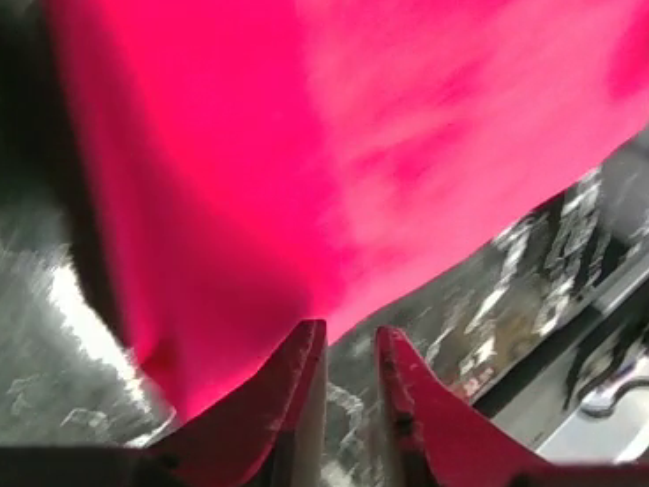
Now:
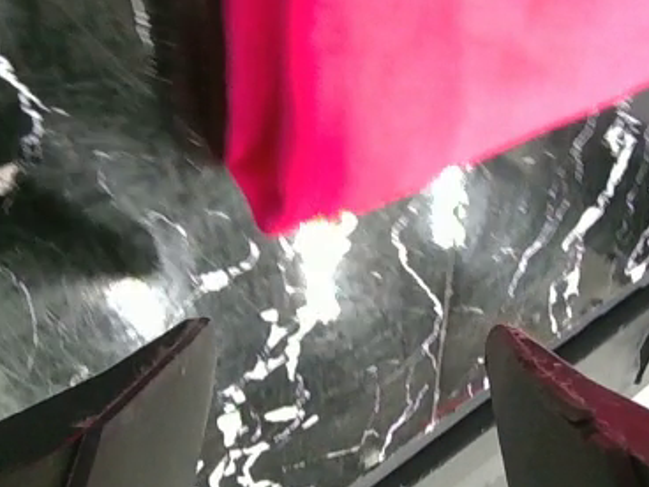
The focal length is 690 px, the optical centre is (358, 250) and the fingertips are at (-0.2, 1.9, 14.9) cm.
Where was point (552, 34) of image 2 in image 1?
[418, 223]
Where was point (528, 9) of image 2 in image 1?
[390, 214]
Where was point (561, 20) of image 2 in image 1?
[423, 211]
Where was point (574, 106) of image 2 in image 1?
[449, 263]
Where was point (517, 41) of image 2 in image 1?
[386, 238]
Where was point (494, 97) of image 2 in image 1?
[373, 280]
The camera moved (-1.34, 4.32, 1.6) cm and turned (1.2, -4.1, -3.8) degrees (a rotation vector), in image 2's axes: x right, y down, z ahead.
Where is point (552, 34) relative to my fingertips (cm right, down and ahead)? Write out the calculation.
In image 1: (418, 223)
Lens distortion: small
With the camera's turn undone = (418, 223) rotated by (-1.2, 4.1, 3.8) degrees = (469, 243)
Shift in y = 243 − 34 = 209 px
Pixels from centre = 243 − 250 = -7 px
Depth = (focal length × move down − pixels from centre × move ahead) / shift = (690 × 4.32 − (-7) × 1.6) / 209 = (2980.8 − (-11.2)) / 209 = 2992 / 209 = 14.3 cm
Right of the camera = (x − centre x) × depth / focal length = (552 − 358) × 14.3 / 690 = 4.0 cm
Down from the camera = (y − centre y) × depth / focal length = (34 − 250) × 14.3 / 690 = -4.5 cm
Offset = (right, down, depth) − fingertips = (4.0, -4.5, 14.3) − (-0.2, 1.9, 14.9) = (4.2, -6.4, -0.6) cm
Would closing now pinch that exact spot? no
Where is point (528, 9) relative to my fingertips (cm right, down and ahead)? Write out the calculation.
In image 1: (390, 214)
Lens distortion: small
With the camera's turn undone = (390, 214) rotated by (-1.2, 4.1, 3.8) degrees = (442, 232)
Shift in y = 232 − 9 = 223 px
Pixels from centre = 232 − 250 = -18 px
Depth = (focal length × move down − pixels from centre × move ahead) / shift = (690 × 4.32 − (-18) × 1.6) / 223 = (2980.8 − (-28.8)) / 223 = 3009.6 / 223 = 13.5 cm
Right of the camera = (x − centre x) × depth / focal length = (528 − 358) × 13.5 / 690 = 3.3 cm
Down from the camera = (y − centre y) × depth / focal length = (9 − 250) × 13.5 / 690 = -4.7 cm
Offset = (right, down, depth) − fingertips = (3.3, -4.7, 13.5) − (-0.2, 1.9, 14.9) = (3.5, -6.6, -1.4) cm
Would closing now pinch that exact spot? no
